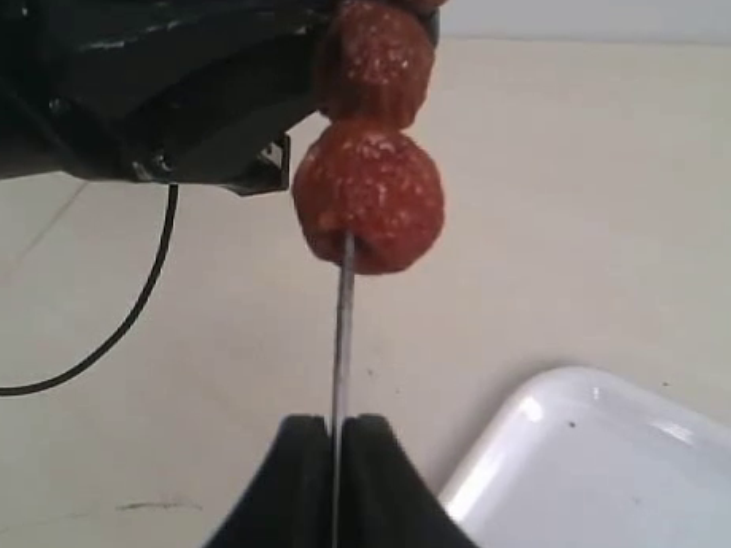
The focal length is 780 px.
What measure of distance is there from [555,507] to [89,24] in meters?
0.236

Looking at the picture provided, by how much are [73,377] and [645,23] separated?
411 millimetres

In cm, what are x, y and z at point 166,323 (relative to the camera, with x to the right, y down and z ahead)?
(-13.0, 3.2, 50.5)

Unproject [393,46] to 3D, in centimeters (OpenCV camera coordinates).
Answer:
(0.4, -3.4, 11.8)

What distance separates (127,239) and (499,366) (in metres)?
0.354

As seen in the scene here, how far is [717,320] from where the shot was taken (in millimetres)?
308

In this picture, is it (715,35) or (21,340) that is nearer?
(715,35)

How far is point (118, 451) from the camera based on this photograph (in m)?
0.455

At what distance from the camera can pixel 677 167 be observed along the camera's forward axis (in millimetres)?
360

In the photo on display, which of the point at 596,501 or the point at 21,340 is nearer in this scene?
the point at 596,501

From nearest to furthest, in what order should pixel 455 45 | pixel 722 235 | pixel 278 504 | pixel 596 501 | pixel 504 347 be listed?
pixel 278 504, pixel 596 501, pixel 722 235, pixel 504 347, pixel 455 45

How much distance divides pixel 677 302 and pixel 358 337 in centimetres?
15.3

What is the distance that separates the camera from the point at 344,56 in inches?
4.67

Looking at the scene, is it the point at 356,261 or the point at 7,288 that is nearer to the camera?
the point at 356,261

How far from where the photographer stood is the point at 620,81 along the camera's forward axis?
41.0 cm

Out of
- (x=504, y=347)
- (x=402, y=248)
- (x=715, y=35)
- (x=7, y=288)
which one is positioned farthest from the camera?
(x=7, y=288)

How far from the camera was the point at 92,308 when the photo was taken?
22.26 inches

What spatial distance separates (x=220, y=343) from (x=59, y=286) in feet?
0.717

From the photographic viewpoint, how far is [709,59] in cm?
38.6

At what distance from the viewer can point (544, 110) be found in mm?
429

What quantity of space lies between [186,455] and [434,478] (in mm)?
155

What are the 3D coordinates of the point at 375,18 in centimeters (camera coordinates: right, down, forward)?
(0.2, -3.9, 11.9)

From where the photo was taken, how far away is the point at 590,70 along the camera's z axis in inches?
16.81
